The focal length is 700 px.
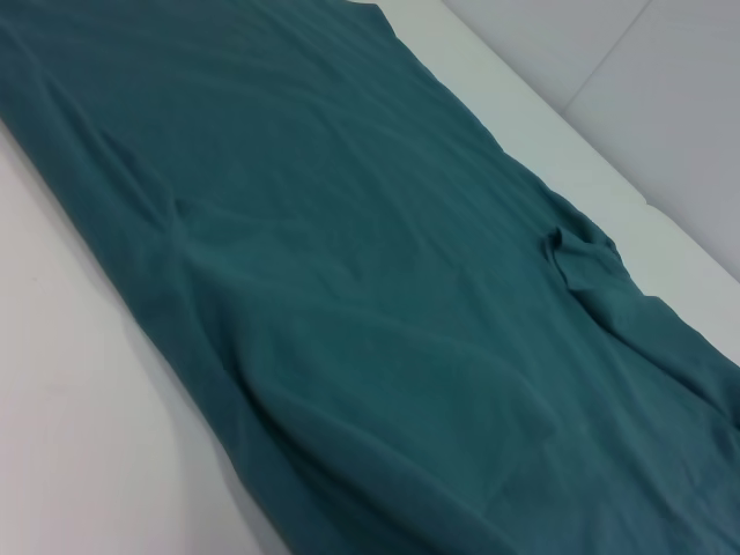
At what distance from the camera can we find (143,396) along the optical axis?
251 mm

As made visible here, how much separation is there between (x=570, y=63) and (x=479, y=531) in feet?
2.950

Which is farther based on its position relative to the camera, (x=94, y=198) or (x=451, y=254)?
(x=451, y=254)

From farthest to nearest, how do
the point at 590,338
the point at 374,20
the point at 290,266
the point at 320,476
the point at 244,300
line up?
the point at 374,20
the point at 590,338
the point at 290,266
the point at 244,300
the point at 320,476

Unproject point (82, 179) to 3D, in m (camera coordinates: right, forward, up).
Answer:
(-0.116, 0.294, 0.043)

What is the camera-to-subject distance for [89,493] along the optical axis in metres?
0.215

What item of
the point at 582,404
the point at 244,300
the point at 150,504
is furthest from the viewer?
the point at 582,404

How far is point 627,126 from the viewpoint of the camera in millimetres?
961

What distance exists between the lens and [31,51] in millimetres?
353

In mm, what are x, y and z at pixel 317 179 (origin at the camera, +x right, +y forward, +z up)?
(-27, 422, 62)

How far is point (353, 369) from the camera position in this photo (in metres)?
0.295

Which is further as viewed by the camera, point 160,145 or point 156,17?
point 156,17

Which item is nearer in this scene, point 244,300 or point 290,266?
point 244,300

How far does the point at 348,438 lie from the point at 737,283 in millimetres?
735

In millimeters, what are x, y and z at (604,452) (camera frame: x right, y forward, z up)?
(126, 370, -89)

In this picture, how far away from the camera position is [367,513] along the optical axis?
0.827ft

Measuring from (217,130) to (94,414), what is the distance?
0.211 metres

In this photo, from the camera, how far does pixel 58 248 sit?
0.275 m

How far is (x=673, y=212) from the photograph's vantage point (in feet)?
3.005

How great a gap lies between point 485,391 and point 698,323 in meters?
0.387

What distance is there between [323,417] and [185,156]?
6.56 inches

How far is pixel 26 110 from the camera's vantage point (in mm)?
310

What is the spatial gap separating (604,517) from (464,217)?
239mm
